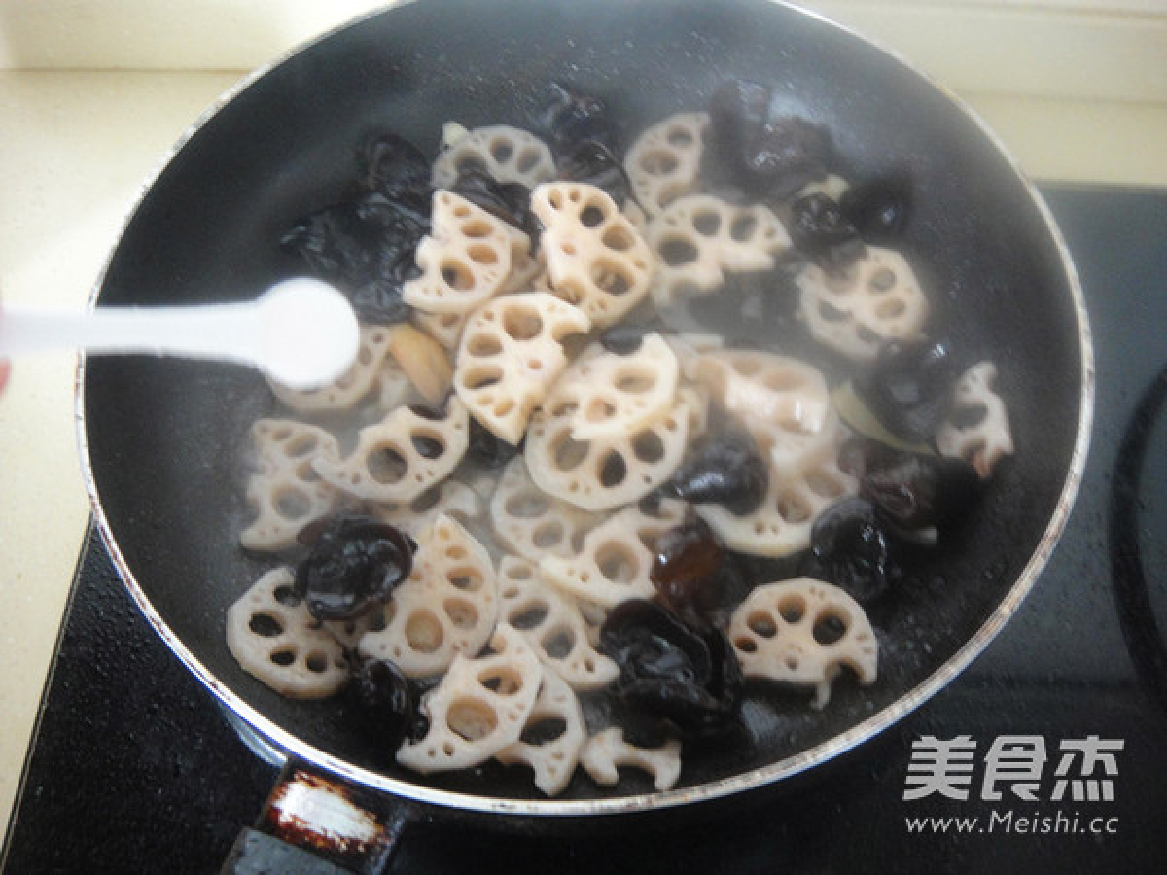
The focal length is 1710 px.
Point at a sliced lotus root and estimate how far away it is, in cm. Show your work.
Location: (605, 457)
Edges: (528, 469), (683, 448)
Apparent size = √((683 - 528)² + (469 - 448)²) = 156 px
True size ≈ 4.8 cm
Depth = focal length × true size / apparent size = 1710 × 4.8 / 156 = 52.6 cm
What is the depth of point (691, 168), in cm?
58.3
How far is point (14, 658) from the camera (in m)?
0.533
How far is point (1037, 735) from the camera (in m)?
0.504
